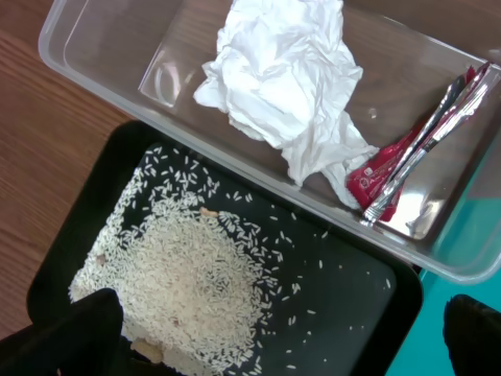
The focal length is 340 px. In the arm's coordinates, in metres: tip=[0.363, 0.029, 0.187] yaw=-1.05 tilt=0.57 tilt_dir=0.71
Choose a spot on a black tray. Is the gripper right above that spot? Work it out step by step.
Black tray: at (375, 308)
Where the gripper would land: (310, 252)
Offset right in the picture ≈ 0.054 m
Offset up in the picture ≈ -0.045 m
Picture right, in the arm's axes = (cos(yaw), sin(yaw)) = (cos(-1.05), sin(-1.05)) = (0.498, -0.867)
Picture up, in the arm's axes = (-sin(yaw), cos(yaw)) = (0.867, 0.498)
Move = offset right × picture right + offset up × picture up = 0.054 × (0.498, -0.867) + (-0.045) × (0.867, 0.498) = (-0.012, -0.069) m
New position = tip + move = (0.363, 0.029) + (-0.012, -0.069) = (0.351, -0.040) m
Length of the move = √((-0.012)² + (-0.069)²) = 0.070 m
Lined up (within 0.02 m)? 0.070 ≥ 0.02, so no
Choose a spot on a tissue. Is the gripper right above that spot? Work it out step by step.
Tissue: at (282, 73)
Where the gripper would land: (310, 252)
Offset right in the picture ≈ -0.021 m
Offset up in the picture ≈ 0.141 m
Picture right, in the arm's axes = (cos(yaw), sin(yaw)) = (cos(-1.05), sin(-1.05)) = (0.498, -0.867)
Picture up, in the arm's axes = (-sin(yaw), cos(yaw)) = (0.867, 0.498)
Move = offset right × picture right + offset up × picture up = -0.021 × (0.498, -0.867) + 0.141 × (0.867, 0.498) = (0.112, 0.088) m
New position = tip + move = (0.363, 0.029) + (0.112, 0.088) = (0.475, 0.117) m
Length of the move = √(0.112² + 0.088²) = 0.142 m
Lined up (within 0.02 m)? 0.142 ≥ 0.02, so no
